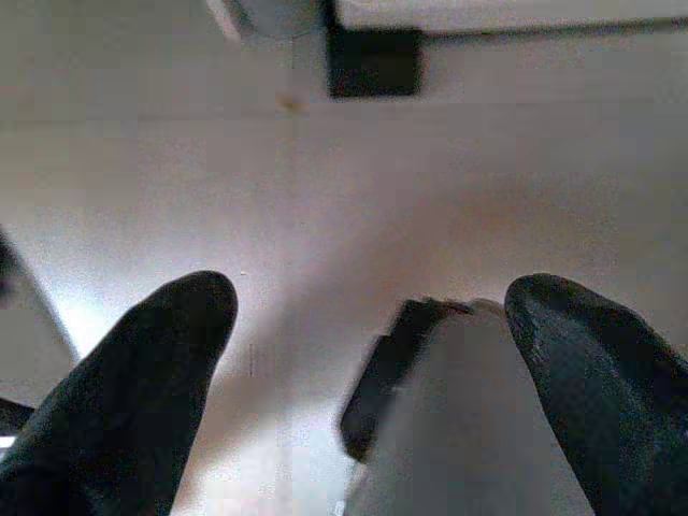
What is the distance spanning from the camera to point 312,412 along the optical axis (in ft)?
1.49

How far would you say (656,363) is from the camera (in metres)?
0.06

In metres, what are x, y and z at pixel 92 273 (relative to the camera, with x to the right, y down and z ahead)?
(-0.288, 0.023, 0.496)

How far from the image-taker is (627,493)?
2.55 inches

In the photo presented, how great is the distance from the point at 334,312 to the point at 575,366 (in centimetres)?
39.2

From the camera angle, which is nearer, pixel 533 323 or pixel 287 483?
pixel 533 323

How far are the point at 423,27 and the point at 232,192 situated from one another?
0.896 feet

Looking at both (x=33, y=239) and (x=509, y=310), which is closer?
(x=509, y=310)

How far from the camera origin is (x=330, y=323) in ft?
1.51

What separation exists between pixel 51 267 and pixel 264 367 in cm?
27.9

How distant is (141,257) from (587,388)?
0.50 metres

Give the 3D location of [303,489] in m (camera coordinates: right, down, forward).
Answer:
(-0.042, 0.245, 0.449)

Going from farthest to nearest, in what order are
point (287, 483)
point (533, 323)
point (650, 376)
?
point (287, 483), point (533, 323), point (650, 376)

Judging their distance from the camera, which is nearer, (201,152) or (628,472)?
(628,472)

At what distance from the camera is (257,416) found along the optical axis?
0.46 metres

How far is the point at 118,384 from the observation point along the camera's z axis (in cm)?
6.1

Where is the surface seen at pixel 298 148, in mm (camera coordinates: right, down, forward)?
(-51, -115, 481)

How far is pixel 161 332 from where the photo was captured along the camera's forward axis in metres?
0.07

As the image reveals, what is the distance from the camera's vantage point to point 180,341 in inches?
2.93

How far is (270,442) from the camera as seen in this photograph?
0.46m

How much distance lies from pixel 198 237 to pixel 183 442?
44.0 centimetres

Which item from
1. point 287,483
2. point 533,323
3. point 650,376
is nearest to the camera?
point 650,376

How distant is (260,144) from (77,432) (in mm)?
457
